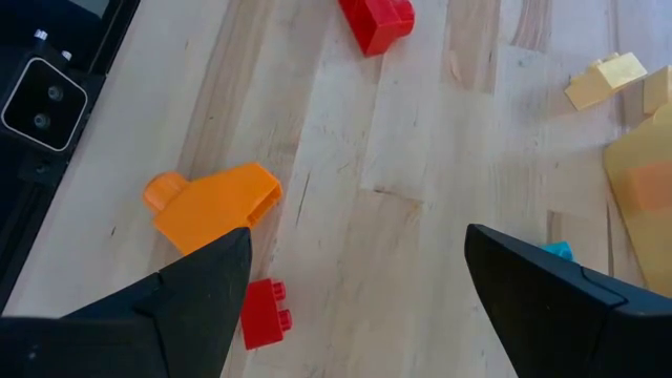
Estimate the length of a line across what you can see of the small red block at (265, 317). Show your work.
True span: about 3.1 cm
Opposite edges: (258, 281), (270, 343)
Span in the image = sqrt((270 - 258)^2 + (343 - 281)^2) = 63 px
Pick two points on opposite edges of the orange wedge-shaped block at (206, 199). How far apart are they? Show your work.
True span: about 6.8 cm
Opposite edges: (154, 222), (270, 173)
Span in the image = sqrt((270 - 154)^2 + (222 - 173)^2) = 126 px
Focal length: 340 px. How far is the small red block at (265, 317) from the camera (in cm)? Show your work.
Depth = focal length * true span / span in the image = 340 * 3.1 / 63 = 16.7 cm
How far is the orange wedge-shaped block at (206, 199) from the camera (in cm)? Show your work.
Depth = focal length * true span / span in the image = 340 * 6.8 / 126 = 18.3 cm
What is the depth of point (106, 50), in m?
0.242
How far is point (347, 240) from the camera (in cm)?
22.0
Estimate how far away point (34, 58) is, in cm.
18.2
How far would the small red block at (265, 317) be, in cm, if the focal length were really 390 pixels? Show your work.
Depth = focal length * true span / span in the image = 390 * 3.1 / 63 = 19.2 cm
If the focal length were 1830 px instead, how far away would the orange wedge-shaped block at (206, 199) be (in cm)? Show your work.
Depth = focal length * true span / span in the image = 1830 * 6.8 / 126 = 98.8 cm
